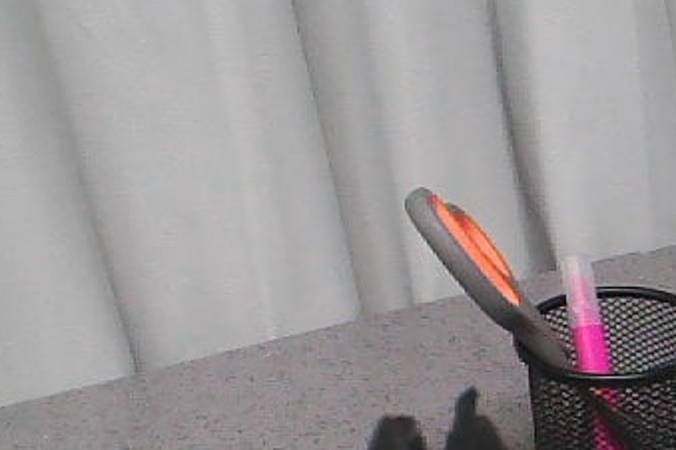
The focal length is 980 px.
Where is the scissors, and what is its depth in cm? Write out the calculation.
Pixel: (461, 245)
Edges: (417, 189), (561, 370)
Apparent span = sqrt((561 - 417)^2 + (370 - 189)^2) = 231 px
True span ≈ 9.9 cm
Depth = focal length * true span / apparent span = 980 * 9.9 / 231 = 42.0 cm
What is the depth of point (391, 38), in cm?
64.9
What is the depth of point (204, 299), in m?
0.69
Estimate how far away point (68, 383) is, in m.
0.65
